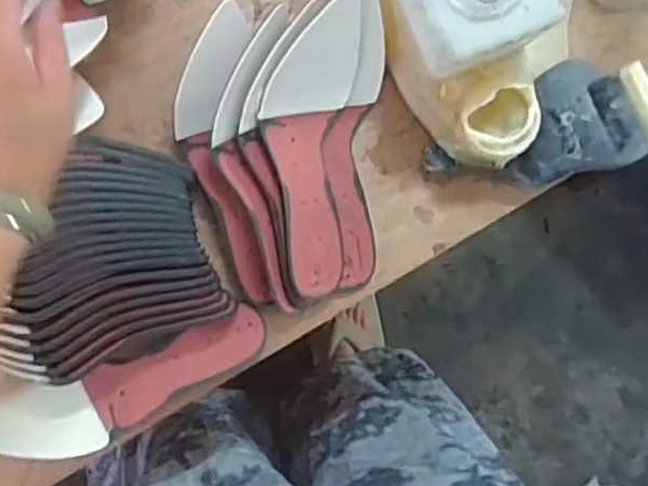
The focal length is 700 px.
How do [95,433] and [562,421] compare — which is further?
[562,421]

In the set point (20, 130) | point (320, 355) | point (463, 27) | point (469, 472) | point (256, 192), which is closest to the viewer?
point (20, 130)

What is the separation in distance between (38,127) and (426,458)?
54.1 centimetres

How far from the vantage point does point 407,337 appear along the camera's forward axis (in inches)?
55.63

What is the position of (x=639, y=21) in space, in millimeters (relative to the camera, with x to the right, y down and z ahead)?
(296, -212, 704)

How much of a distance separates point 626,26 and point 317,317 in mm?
403

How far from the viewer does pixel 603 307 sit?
58.57 inches

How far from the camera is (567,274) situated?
1.485 meters

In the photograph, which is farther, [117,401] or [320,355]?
[320,355]

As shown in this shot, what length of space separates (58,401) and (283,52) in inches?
13.91

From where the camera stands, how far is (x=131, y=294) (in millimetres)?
577

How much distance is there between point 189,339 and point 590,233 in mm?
1053

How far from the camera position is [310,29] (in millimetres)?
569

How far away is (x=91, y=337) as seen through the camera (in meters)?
0.564

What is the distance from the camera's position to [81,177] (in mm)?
552

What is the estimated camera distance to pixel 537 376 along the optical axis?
4.877ft

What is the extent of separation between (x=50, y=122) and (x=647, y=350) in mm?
1389

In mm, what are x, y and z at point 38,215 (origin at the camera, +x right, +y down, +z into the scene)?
(-157, -15, 371)

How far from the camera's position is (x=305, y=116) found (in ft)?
2.050

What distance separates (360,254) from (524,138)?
0.568ft

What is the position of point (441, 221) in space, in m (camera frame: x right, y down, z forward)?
(0.105, -0.022, 0.671)

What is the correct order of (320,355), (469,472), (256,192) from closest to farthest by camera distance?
(256,192) < (469,472) < (320,355)

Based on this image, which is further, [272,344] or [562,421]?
[562,421]
